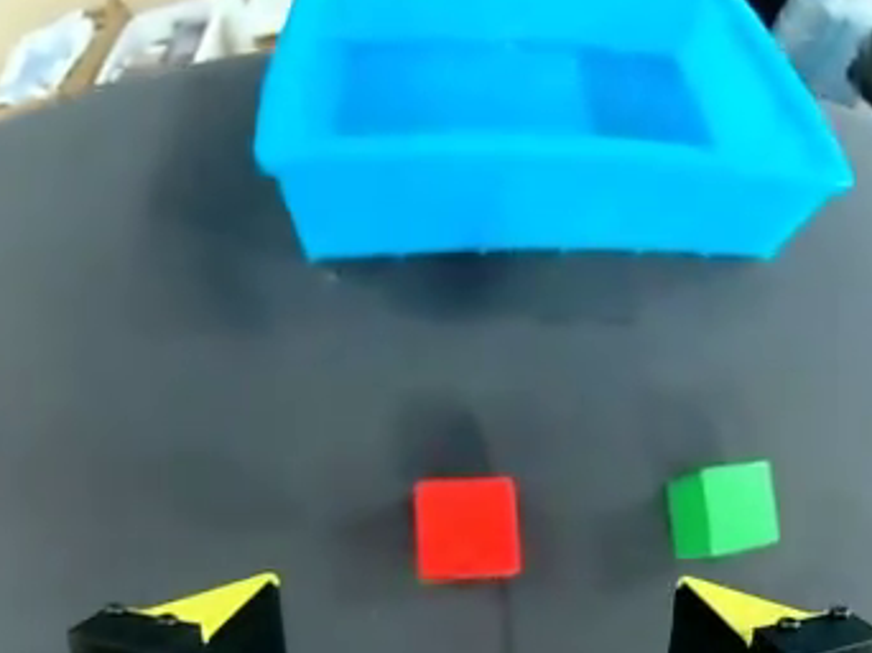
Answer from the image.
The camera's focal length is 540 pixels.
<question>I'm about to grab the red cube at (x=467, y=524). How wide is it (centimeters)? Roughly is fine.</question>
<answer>3 centimeters wide.</answer>
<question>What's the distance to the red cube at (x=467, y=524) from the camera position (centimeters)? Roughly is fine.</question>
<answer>It's about 16 centimeters away.</answer>
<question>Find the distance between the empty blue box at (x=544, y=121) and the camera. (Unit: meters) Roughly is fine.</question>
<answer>Roughly 0.25 meters.</answer>
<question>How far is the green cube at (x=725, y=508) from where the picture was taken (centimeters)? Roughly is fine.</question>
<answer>I'd estimate 17 centimeters.</answer>
